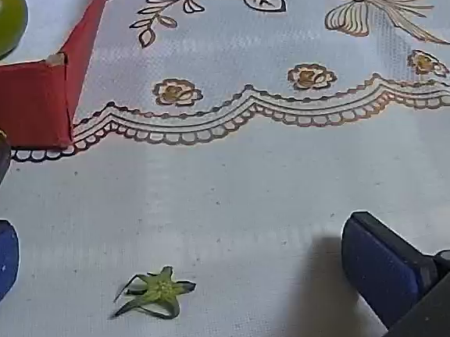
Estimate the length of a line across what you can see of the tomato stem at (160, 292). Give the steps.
Physical span: about 1.8 cm
Opposite edges: (119, 291), (187, 293)
Apparent span = sqrt((187 - 119)^2 + (293 - 291)^2) = 68 px
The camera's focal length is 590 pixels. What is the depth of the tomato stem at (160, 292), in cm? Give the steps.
Distance from the camera = focal length * physical span / apparent span = 590 * 1.8 / 68 = 15.6 cm
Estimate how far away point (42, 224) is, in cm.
16.8
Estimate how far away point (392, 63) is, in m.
0.226
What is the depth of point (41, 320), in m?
0.140
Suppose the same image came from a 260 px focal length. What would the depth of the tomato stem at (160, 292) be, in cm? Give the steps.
Distance from the camera = focal length * physical span / apparent span = 260 * 1.8 / 68 = 6.9 cm
